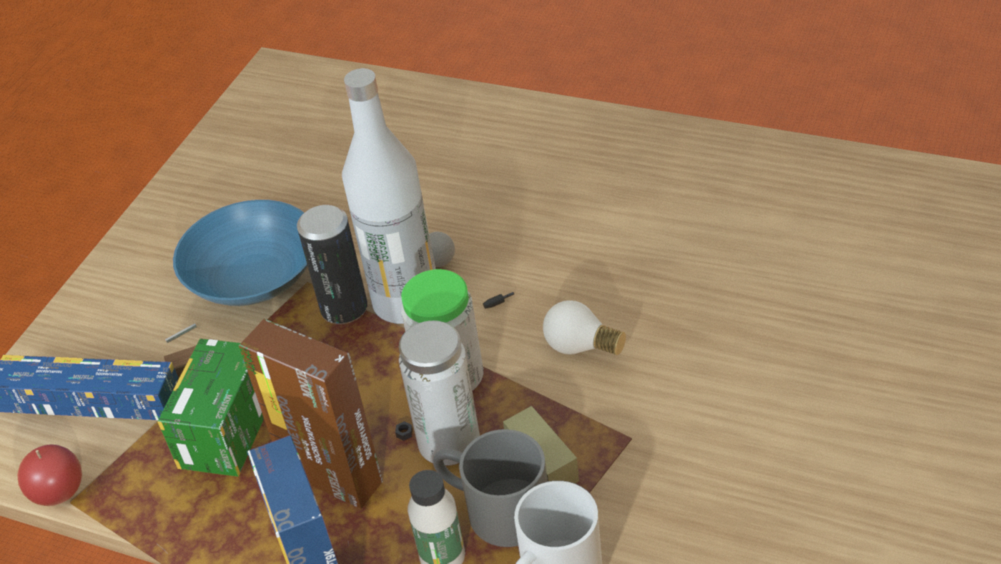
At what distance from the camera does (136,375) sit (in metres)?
1.416

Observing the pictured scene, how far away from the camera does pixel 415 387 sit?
126.4 cm

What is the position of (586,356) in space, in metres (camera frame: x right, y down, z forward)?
(0.090, 0.078, 1.431)

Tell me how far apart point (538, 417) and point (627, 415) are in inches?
3.89

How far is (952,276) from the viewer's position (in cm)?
146.0

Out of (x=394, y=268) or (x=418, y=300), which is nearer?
(x=418, y=300)

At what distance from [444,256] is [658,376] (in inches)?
11.23

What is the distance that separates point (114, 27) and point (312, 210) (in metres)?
2.344

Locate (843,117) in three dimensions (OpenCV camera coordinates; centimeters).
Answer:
(75.2, -36.2, 300.4)

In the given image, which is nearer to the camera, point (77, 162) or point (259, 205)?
point (259, 205)

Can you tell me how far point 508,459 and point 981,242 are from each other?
590mm

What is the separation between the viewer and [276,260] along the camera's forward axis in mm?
1575

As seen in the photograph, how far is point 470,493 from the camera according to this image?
123.5cm

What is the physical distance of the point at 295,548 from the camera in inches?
43.83

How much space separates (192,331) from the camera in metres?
1.515

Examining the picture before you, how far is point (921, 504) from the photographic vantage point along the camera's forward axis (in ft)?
4.137

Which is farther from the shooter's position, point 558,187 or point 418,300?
point 558,187
